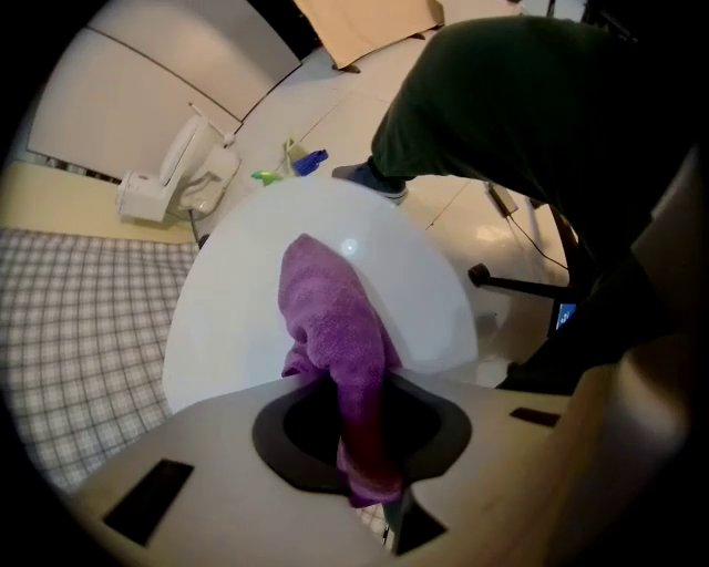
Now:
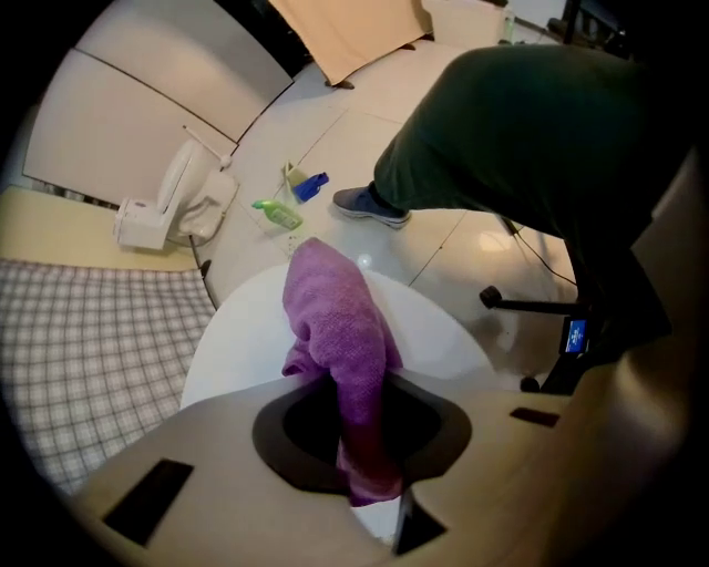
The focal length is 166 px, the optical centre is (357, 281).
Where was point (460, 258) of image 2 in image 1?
[451, 235]
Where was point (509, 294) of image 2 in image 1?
[497, 271]
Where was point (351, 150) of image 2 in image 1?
[352, 129]
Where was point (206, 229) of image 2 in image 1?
[206, 204]
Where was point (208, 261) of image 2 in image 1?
[206, 236]
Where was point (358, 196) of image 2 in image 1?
[356, 170]
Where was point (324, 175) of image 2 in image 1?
[323, 152]
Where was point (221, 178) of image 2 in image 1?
[223, 155]
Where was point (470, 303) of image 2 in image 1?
[458, 279]
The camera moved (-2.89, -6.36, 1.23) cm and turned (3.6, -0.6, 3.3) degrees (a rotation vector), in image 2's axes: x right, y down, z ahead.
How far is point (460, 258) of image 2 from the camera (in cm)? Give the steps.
In image 1: (451, 235)
Lens distortion: too large to triangulate
Depth ≈ 50.2 cm
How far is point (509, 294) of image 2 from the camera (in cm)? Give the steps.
In image 1: (497, 271)
Lens distortion: too large to triangulate
Depth ≈ 44.1 cm
